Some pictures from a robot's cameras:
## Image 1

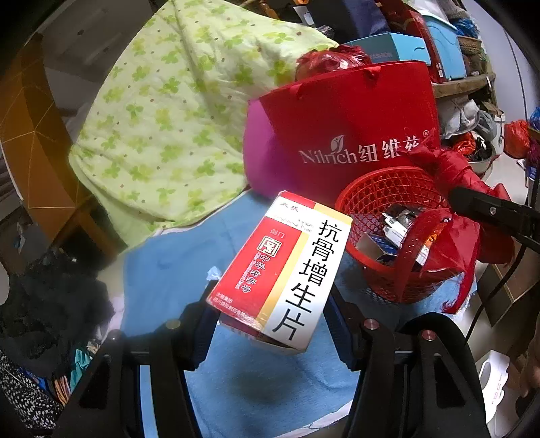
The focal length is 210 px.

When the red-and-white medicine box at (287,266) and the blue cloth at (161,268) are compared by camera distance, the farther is the blue cloth.
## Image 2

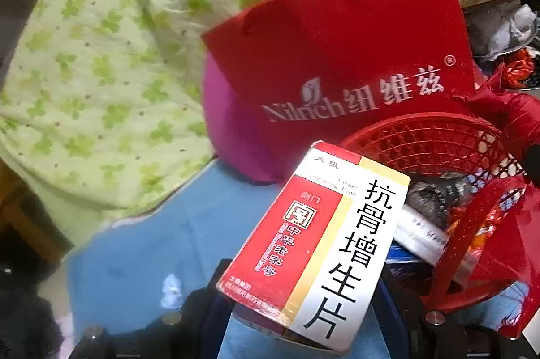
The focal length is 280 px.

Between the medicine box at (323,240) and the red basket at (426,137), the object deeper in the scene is the red basket.
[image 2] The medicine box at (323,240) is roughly 46 mm across.
